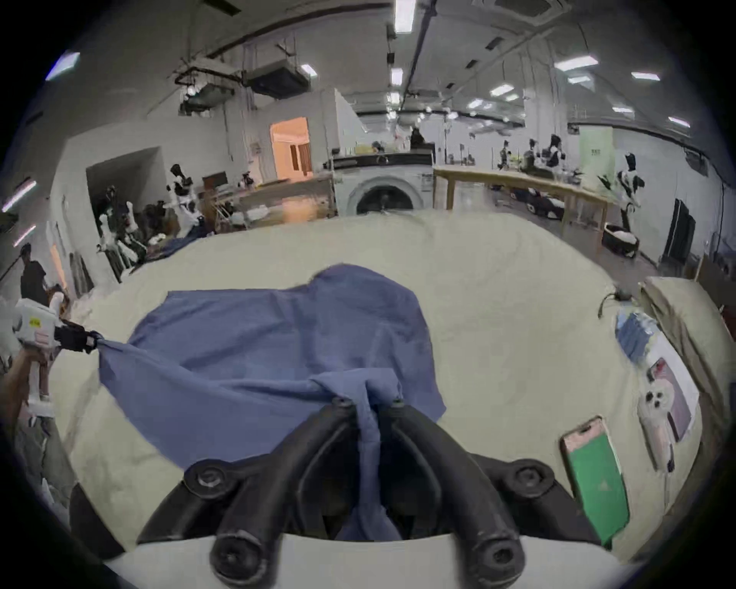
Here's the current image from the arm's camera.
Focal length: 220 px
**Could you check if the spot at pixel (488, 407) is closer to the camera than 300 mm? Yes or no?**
yes

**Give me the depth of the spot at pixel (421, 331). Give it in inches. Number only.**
10.9

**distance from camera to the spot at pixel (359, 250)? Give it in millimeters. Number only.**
547

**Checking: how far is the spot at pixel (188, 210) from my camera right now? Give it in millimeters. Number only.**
2662

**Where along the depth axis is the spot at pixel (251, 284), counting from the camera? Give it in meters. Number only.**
0.458

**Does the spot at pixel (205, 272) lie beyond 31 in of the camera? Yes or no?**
no

